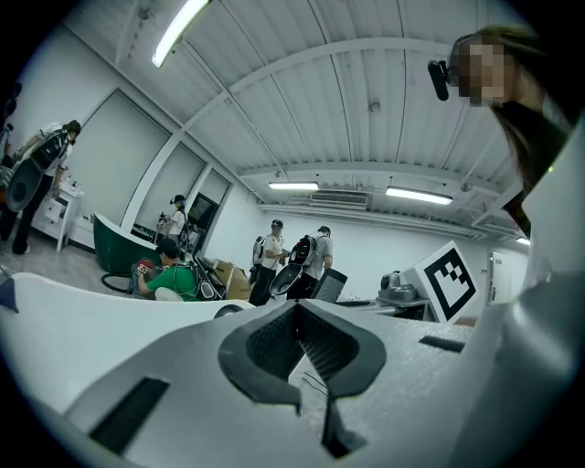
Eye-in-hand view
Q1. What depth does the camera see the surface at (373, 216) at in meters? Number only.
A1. 2.89

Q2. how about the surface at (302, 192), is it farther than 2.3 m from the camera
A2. Yes.

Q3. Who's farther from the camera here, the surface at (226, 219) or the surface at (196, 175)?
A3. surface at (226, 219)

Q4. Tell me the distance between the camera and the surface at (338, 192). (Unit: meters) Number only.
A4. 2.97

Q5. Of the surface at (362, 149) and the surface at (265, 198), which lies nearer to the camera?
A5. surface at (362, 149)

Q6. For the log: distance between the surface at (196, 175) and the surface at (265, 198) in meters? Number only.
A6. 2.20

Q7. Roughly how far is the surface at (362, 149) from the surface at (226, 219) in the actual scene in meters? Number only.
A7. 3.48

